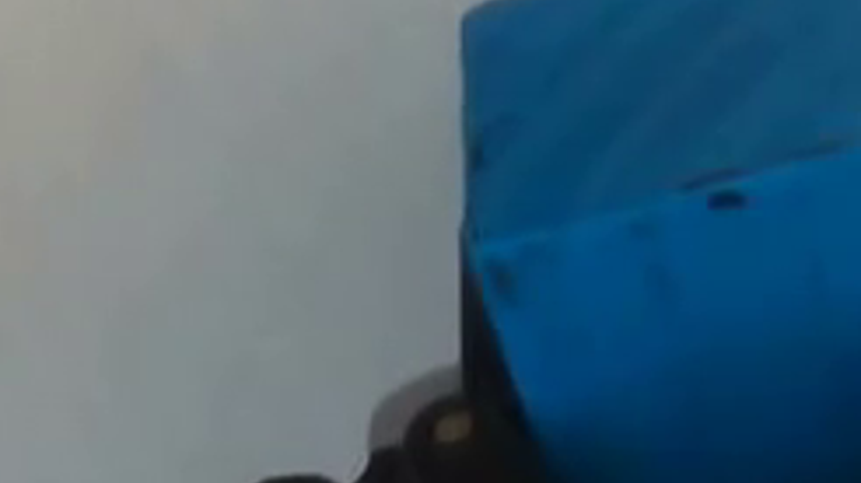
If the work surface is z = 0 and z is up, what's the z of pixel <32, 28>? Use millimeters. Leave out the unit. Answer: 0
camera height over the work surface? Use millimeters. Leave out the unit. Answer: 375
